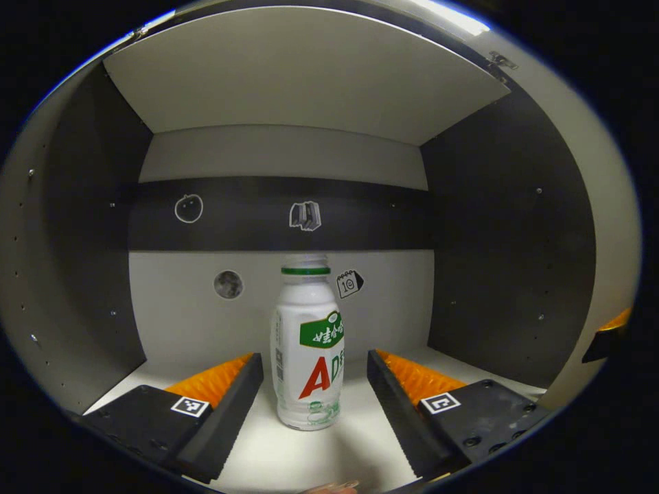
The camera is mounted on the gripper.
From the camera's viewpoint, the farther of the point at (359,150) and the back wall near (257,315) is the point at (359,150).
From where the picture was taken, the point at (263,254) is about 28 cm away.
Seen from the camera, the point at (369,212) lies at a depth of 33 cm.
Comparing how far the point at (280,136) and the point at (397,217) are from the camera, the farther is the point at (397,217).
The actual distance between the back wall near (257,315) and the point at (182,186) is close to 24 cm.
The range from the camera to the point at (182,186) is 25 cm.
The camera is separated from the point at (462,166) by 28 cm.
